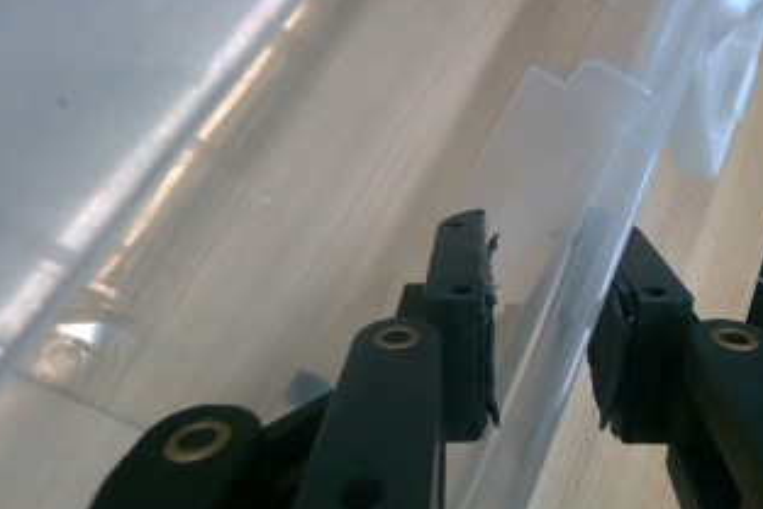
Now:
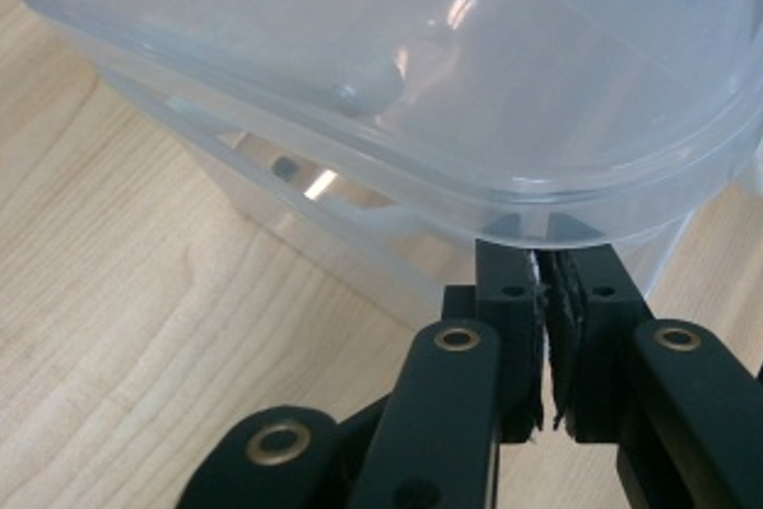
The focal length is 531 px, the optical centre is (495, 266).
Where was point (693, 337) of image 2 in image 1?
on the gripper
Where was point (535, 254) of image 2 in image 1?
moved
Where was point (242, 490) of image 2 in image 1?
on the gripper
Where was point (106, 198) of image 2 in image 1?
out of view
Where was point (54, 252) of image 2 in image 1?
out of view
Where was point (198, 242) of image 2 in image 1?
out of view
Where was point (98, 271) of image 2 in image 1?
out of view
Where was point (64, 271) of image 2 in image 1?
out of view
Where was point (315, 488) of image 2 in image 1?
on the gripper
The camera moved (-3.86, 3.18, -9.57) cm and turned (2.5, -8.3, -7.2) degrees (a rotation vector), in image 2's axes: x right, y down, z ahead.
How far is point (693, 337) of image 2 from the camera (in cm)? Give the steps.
In image 1: it moves with the camera, so can't triangulate
Depth: about 7.6 cm
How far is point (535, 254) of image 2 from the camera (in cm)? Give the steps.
In image 1: it moved, so can't triangulate
Depth: about 10.6 cm
